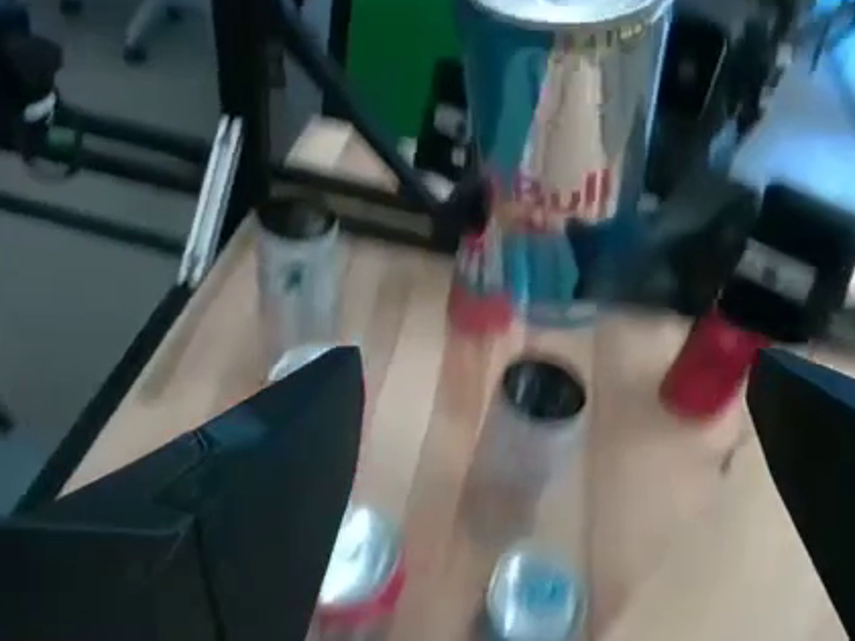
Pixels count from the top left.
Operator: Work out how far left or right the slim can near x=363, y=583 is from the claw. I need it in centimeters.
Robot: 8.5 to the left
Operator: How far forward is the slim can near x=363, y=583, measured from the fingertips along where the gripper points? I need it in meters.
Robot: 0.160
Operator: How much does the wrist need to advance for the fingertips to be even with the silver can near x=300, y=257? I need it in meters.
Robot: 0.338
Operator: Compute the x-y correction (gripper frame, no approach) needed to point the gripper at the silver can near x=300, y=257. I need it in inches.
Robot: 6.2 to the left / 3.9 down
